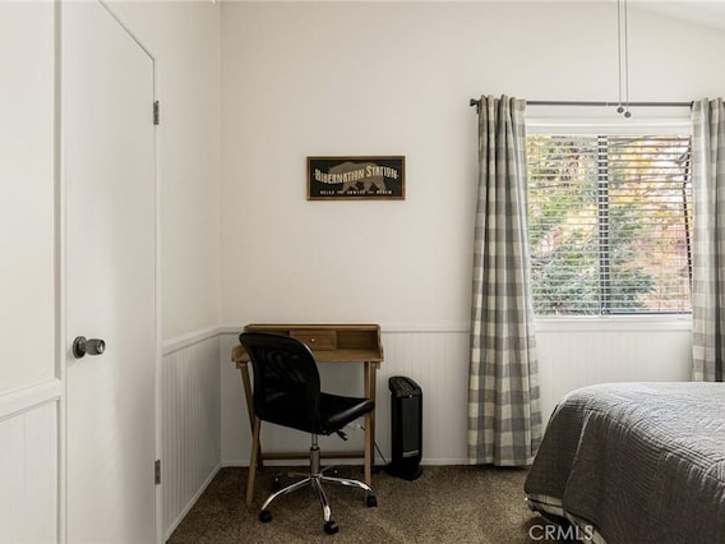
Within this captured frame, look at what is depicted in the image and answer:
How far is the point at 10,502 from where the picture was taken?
3.69ft

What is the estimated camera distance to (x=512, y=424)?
268 cm

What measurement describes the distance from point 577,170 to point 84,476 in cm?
309

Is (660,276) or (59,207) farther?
(660,276)

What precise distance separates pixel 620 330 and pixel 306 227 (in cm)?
213

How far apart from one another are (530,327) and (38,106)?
101 inches

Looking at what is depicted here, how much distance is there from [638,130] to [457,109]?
1.23m

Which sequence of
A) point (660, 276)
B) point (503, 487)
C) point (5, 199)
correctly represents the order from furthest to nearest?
1. point (660, 276)
2. point (503, 487)
3. point (5, 199)

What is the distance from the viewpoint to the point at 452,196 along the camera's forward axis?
2.82 meters

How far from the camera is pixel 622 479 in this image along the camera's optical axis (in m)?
1.46

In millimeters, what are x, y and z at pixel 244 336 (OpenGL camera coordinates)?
(-580, -316, -2161)

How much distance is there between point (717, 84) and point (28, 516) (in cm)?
409

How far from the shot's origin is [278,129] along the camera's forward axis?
111 inches

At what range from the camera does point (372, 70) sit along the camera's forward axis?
2.82 metres

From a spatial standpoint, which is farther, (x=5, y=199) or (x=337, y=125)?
(x=337, y=125)

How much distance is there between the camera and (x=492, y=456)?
2694mm

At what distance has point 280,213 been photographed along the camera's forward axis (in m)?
2.82

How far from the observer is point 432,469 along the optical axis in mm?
2718

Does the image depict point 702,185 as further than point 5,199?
Yes

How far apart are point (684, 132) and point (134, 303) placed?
134 inches

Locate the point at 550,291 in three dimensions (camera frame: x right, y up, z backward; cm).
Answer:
(125, -13, -293)

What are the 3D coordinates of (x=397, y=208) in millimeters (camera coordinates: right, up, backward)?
(225, 405, -2817)

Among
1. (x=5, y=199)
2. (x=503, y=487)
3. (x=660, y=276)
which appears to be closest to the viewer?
(x=5, y=199)
